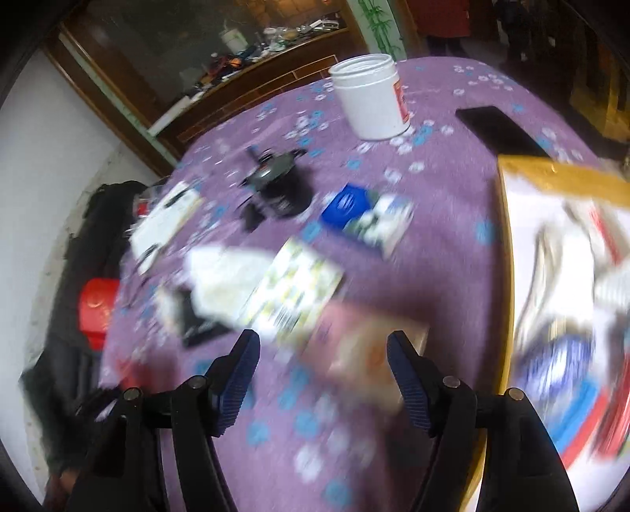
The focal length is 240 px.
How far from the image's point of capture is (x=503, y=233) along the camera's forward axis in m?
0.17

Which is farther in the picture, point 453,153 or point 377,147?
point 377,147

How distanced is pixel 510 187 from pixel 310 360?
23.3cm

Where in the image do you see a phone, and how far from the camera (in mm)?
[500, 130], 208 mm

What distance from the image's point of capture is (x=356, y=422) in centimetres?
15.0

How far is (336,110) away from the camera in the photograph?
0.36 metres

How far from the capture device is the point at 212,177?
0.42m

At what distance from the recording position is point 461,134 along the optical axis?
9.31 inches

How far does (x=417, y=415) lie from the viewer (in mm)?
71

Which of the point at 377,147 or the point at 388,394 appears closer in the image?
the point at 388,394

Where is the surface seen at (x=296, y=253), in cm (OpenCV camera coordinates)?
(-1.9, -1.4, 18.5)

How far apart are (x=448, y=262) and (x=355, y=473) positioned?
7.07 inches

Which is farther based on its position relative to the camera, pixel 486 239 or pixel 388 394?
pixel 486 239

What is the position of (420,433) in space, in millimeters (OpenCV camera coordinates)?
(68, 110, 129)

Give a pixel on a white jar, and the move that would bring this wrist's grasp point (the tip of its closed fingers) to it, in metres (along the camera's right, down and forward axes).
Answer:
[374, 98], offset (0.061, -0.242, 0.100)

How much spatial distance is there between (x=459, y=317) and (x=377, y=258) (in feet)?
0.28

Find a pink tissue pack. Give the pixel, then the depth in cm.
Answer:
(370,350), 15.0 cm

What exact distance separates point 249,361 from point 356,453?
0.11 m

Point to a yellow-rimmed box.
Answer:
(551, 173)

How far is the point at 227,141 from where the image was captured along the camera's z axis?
1.611ft

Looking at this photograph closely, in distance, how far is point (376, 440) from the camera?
0.14 metres
